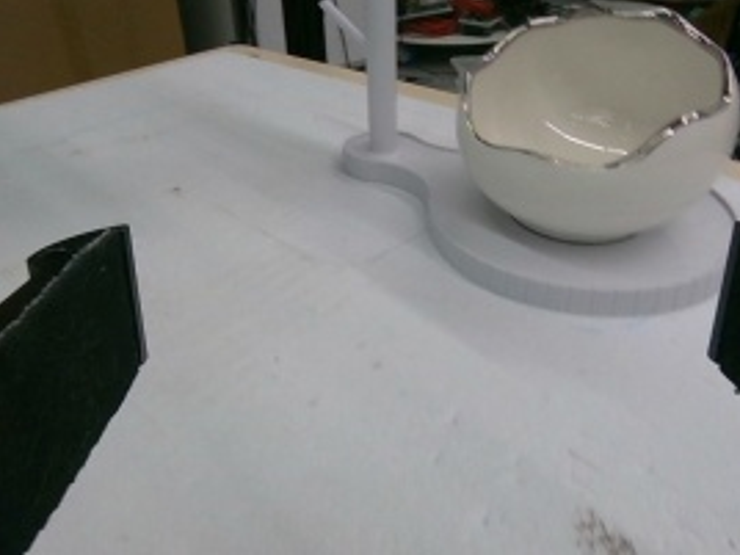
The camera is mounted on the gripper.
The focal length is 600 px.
> Grasp planning: width of the bowl? A rough figure will do.
approx. 5 inches
> what depth is the bowl at
A rough figure will do.
approx. 14 inches
